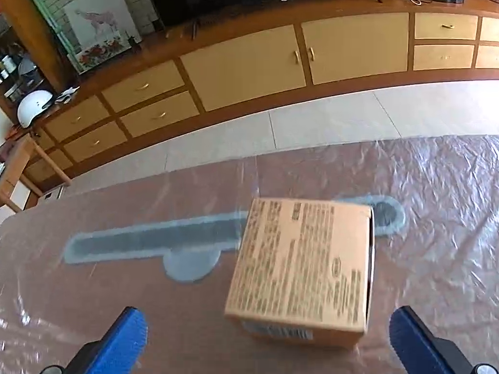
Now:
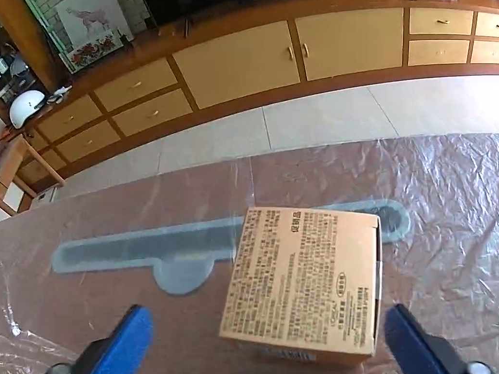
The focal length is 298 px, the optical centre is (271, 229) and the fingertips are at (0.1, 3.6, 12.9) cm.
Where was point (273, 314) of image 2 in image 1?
[274, 293]
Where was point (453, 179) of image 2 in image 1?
[447, 177]
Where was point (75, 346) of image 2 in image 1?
[83, 335]
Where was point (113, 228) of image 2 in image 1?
[123, 221]
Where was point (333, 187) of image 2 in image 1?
[333, 184]
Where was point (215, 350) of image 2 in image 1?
[220, 333]
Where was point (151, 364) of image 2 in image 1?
[158, 347]
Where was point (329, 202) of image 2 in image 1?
[329, 198]
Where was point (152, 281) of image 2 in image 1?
[162, 270]
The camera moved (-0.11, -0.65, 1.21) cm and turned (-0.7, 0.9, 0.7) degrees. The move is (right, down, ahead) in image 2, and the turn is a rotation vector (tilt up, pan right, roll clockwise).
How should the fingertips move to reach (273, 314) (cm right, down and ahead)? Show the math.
In image 1: (274, 293)
Lens distortion: small
With the camera's turn undone = (274, 293) rotated by (0.7, -0.9, -0.7) degrees = (270, 289)
Shift in y = 289 - 314 = -25 px
Pixels from centre = 289 - 229 = 60 px
Depth = (focal length * move down - pixels from centre * move ahead) / shift = (298 * (-0.65) - 60 * 1.21) / (-25) = (-193.7 - 72.6) / (-25) = -266.3 / (-25) = 10.7 cm
Right of the camera = (x - centre x) * depth / focal length = (273 - 271) * 10.7 / 298 = 0.1 cm
Down from the camera = (y - centre y) * depth / focal length = (314 - 229) * 10.7 / 298 = 3.1 cm
From the fingertips = (right, down, depth) - fingertips = (0.1, 3.1, 10.7) - (0.1, 3.6, 12.9) = (0.0, -0.5, -2.2) cm
Between the fingers? maybe
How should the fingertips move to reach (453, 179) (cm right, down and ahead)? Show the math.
In image 1: (447, 177)
Lens distortion: too large to triangulate
Estimated depth: about 16.5 cm
Right of the camera: about 11.9 cm
Down from the camera: about -3.3 cm
From the fingertips = (right, down, depth) - fingertips = (11.9, -3.3, 16.5) - (0.1, 3.6, 12.9) = (11.8, -6.9, 3.6) cm
Between the fingers? no
